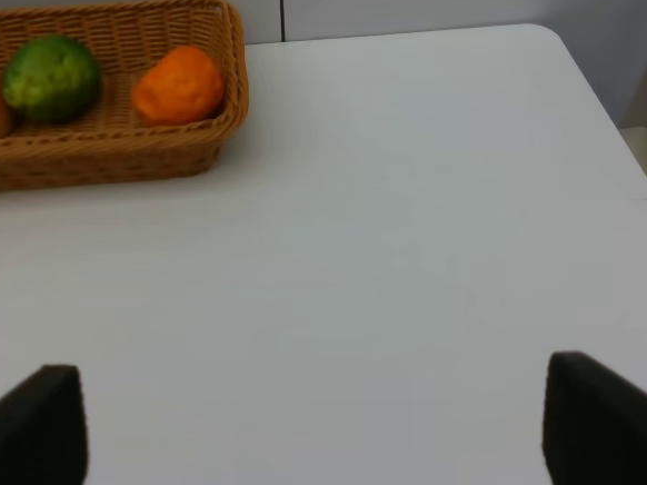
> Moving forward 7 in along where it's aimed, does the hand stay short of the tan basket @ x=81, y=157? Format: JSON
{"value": true}
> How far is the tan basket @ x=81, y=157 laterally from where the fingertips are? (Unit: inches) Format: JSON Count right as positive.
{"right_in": -6.3}
